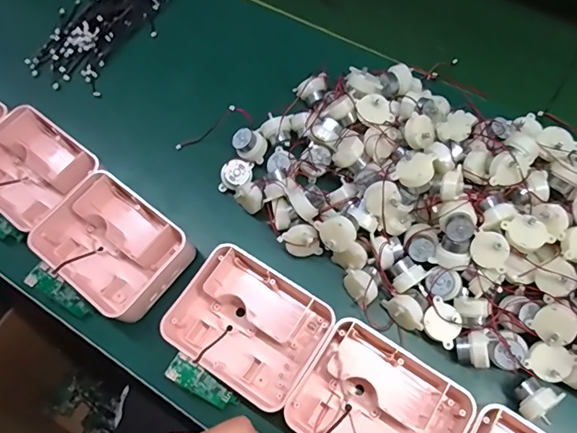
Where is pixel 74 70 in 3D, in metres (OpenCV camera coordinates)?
(-0.257, -0.176, 0.556)

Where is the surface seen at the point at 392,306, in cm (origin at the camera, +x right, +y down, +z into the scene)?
(9.2, 8.0, 39.3)

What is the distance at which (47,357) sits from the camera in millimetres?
1057

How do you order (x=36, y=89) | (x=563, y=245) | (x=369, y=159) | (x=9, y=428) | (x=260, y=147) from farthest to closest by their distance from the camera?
(x=9, y=428) > (x=36, y=89) > (x=260, y=147) > (x=369, y=159) > (x=563, y=245)

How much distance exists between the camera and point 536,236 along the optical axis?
37.3cm

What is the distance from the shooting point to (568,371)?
1.157 ft

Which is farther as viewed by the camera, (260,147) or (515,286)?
(260,147)

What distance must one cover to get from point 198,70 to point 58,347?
0.81 m

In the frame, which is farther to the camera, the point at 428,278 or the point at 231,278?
the point at 231,278

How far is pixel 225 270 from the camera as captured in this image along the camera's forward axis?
1.427 feet

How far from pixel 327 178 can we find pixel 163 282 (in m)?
0.19

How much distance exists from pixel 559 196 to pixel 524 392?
0.18 meters

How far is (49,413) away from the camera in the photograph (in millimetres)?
1039

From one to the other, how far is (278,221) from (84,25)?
1.177ft

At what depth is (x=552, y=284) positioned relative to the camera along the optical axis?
1.217 ft

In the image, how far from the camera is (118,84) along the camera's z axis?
55.5 cm

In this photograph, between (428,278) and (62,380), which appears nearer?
(428,278)

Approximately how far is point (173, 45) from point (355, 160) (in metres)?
0.31

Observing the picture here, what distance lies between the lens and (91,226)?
0.46 meters

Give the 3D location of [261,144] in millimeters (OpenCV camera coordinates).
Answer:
(-28, -75, 472)

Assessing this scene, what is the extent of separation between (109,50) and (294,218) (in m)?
0.33

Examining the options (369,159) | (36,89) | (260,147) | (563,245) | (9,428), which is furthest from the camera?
(9,428)

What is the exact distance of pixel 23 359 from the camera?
103.9cm
